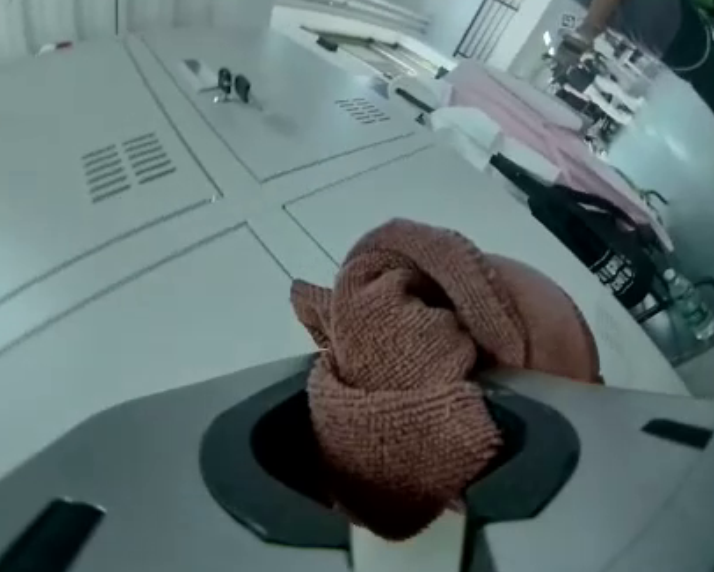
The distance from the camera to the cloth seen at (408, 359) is 73 millimetres.
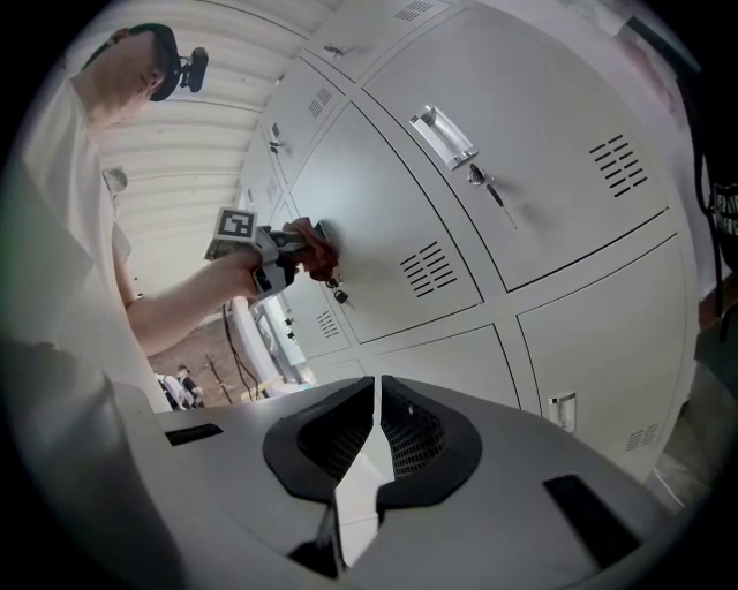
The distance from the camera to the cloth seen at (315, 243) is 329 millimetres.
